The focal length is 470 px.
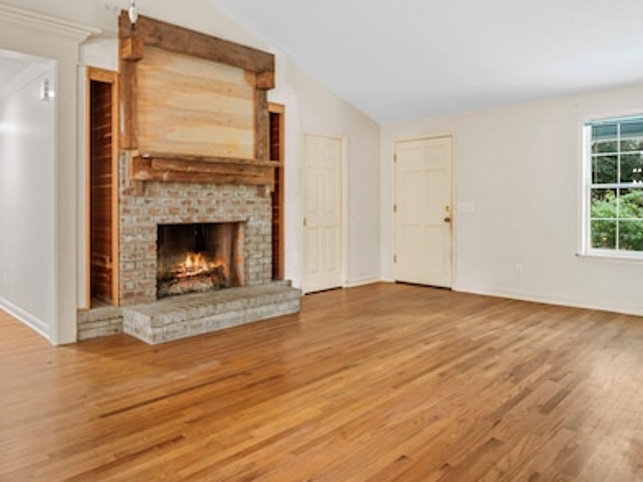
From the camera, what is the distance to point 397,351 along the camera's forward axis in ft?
12.1

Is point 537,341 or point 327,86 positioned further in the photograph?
point 327,86

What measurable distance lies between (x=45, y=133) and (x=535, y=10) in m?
4.21

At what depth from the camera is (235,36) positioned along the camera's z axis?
16.2 feet

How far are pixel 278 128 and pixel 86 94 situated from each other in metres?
2.18

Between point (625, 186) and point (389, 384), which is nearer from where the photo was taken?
point (389, 384)

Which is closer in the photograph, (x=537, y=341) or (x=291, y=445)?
(x=291, y=445)

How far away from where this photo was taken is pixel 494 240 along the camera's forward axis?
586cm

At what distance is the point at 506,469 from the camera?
2.07m

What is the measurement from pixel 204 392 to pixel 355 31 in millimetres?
3670

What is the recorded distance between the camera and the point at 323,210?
622 centimetres

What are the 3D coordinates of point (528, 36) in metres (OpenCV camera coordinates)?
(1.87, -1.84, 4.12)

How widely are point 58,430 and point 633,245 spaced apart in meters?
5.33

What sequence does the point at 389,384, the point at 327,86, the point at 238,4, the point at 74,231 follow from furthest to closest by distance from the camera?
the point at 327,86 → the point at 238,4 → the point at 74,231 → the point at 389,384

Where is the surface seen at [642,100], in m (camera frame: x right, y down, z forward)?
(3.26, -1.43, 4.68)

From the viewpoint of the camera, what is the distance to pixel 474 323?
14.8 feet

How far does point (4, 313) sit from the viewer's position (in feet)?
16.3

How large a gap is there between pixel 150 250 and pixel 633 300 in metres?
4.83

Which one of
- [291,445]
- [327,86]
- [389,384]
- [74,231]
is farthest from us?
[327,86]

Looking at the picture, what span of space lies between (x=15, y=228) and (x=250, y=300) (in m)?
2.42

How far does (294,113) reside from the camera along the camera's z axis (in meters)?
5.65

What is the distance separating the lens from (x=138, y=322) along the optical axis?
13.3 ft

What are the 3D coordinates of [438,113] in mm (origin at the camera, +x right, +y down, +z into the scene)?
(1570, -1709, 6209)
